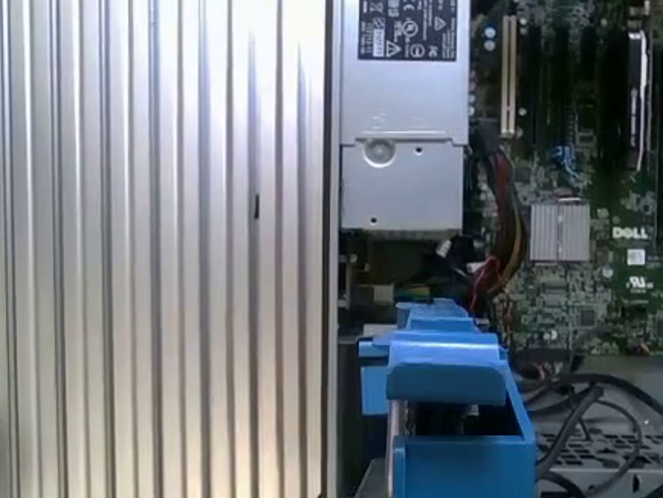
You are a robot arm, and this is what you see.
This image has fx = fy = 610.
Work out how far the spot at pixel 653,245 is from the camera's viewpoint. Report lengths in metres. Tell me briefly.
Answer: Somewhere near 0.436 m.
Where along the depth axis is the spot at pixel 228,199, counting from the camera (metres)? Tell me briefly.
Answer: About 0.486 m.
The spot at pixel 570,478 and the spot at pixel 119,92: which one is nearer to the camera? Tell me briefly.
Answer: The spot at pixel 570,478 is closer.
